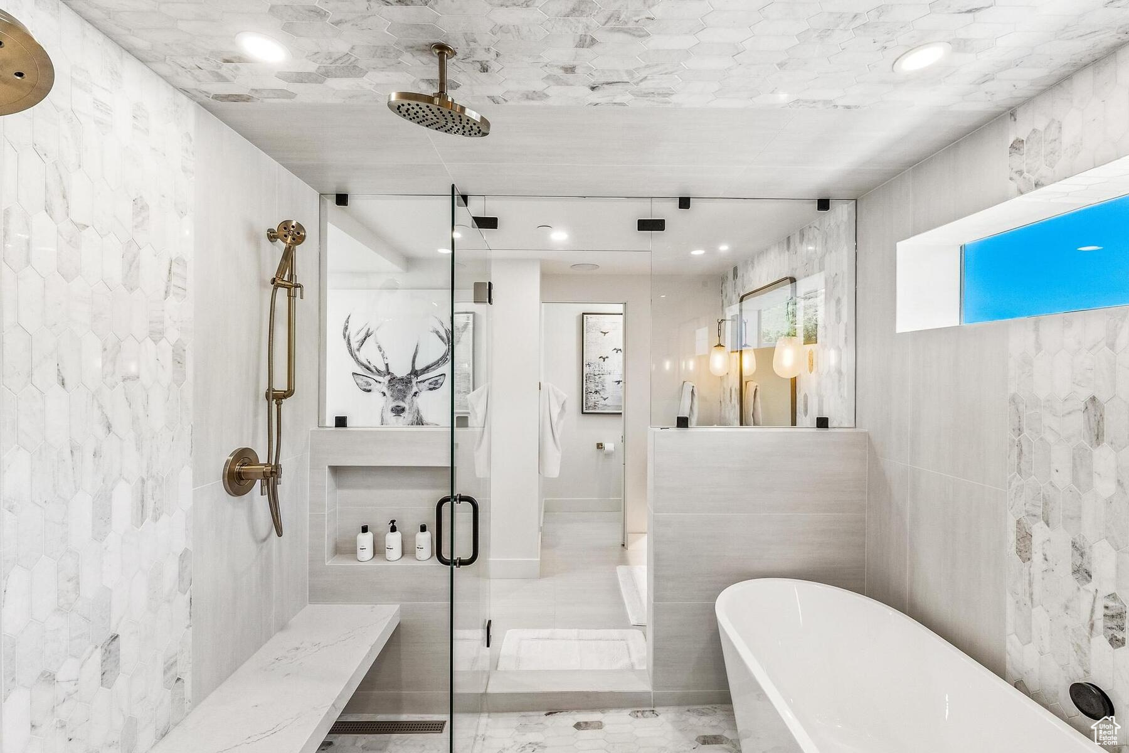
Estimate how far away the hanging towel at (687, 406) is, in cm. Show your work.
Edge pixels: (693, 382), (689, 425)
True span ≈ 19.2 cm
Span in the image = √((693 − 689)² + (425 − 382)²) = 43 px
Focal length ≈ 550 px
Depth = focal length × true span ÷ span in the image = 550 × 19.2 ÷ 43 = 245.6 cm
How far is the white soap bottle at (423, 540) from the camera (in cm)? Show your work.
Edge pixels: (423, 523), (423, 560)
True span ≈ 15.9 cm
Span in the image = 560 − 523 = 37 px
Depth = focal length × true span ÷ span in the image = 550 × 15.9 ÷ 37 = 236.4 cm
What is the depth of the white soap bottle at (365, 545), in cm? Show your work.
Edge pixels: (364, 524), (365, 561)
True span ≈ 15.6 cm
Span in the image = √((365 − 364)² + (561 − 524)²) = 37 px
Depth = focal length × true span ÷ span in the image = 550 × 15.6 ÷ 37 = 231.9 cm
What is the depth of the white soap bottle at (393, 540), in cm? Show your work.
Edge pixels: (394, 519), (393, 561)
True span ≈ 18.3 cm
Span in the image = √((394 − 393)² + (561 − 519)²) = 42 px
Depth = focal length × true span ÷ span in the image = 550 × 18.3 ÷ 42 = 239.6 cm
